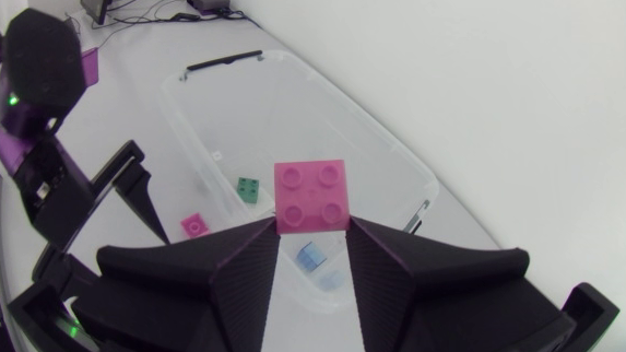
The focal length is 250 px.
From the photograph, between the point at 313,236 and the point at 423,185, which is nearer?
the point at 423,185

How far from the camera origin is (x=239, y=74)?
294mm

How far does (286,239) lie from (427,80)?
0.411 metres

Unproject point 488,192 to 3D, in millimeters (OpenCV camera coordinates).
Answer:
(382, 45, 444)

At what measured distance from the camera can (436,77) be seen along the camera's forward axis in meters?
0.430

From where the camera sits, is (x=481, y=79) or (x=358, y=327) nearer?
(x=358, y=327)

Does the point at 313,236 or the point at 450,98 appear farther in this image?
the point at 450,98

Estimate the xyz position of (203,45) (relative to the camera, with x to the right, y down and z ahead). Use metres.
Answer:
(-0.320, -0.372, 0.598)

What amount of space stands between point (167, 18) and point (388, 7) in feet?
2.577

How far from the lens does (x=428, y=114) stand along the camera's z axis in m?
0.483

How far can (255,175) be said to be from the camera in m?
0.397

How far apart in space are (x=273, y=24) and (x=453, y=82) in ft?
1.941

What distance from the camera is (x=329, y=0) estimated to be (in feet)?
1.693

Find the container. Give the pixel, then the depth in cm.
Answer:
[304,103], 32.6 cm

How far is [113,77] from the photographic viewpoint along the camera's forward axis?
432 millimetres

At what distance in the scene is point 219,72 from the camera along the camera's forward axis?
27.0 cm

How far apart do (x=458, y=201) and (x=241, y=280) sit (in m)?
0.559

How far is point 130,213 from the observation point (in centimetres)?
29.4
